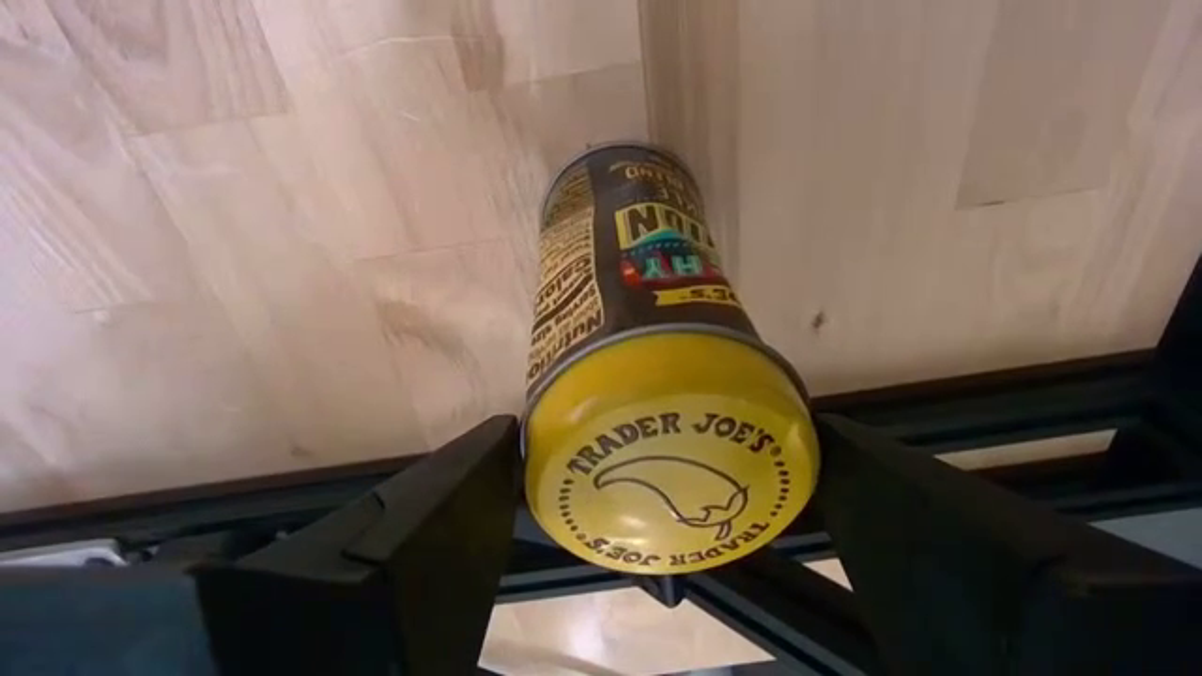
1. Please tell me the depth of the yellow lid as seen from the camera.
8.7 centimeters
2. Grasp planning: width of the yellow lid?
4.3 centimeters
